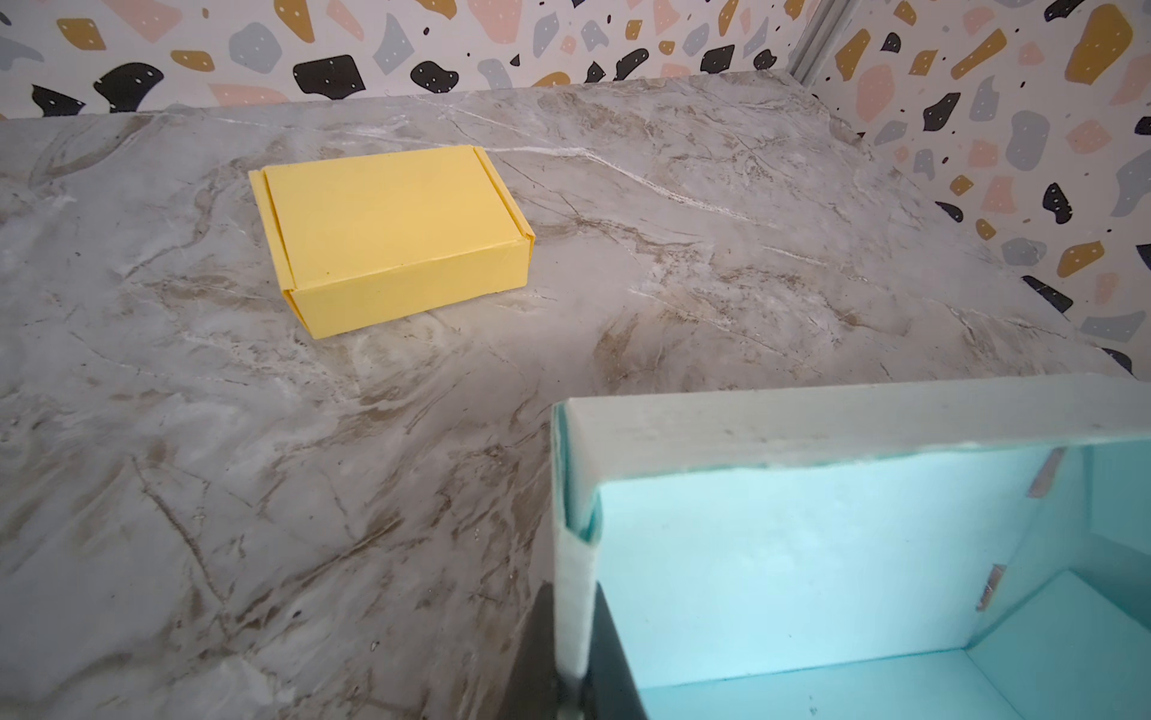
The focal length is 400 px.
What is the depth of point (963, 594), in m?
0.139
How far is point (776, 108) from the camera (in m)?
0.540
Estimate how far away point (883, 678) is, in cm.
14.5
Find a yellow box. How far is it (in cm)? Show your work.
Pixel: (397, 233)
Opposite edges: (273, 257), (511, 196)
Size in the image = sqrt((511 - 273)**2 + (257 - 196)**2) = 246 px
Real size ~ 15.3 cm
Distance from the camera = focal length * real size / size in the image = 400 * 15.3 / 246 = 24.9 cm
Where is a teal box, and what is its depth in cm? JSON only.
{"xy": [861, 551], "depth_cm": 13.3}
